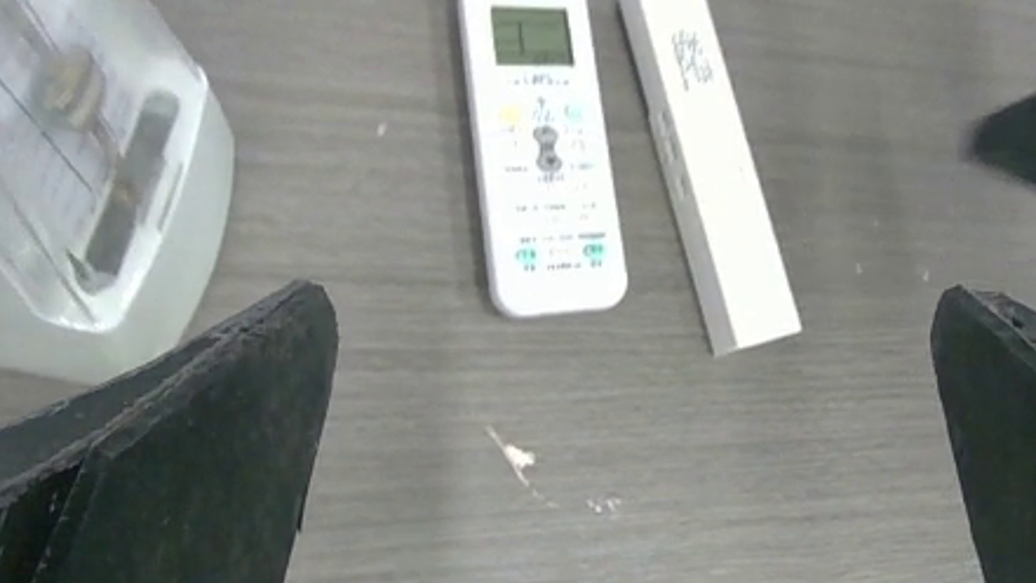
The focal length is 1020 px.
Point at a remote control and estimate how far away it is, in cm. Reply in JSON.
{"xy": [522, 8], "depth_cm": 38.5}
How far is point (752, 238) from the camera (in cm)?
39.2
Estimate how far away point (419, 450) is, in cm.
34.4
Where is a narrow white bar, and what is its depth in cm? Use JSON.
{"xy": [668, 19], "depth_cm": 40.5}
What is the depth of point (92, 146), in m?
0.24
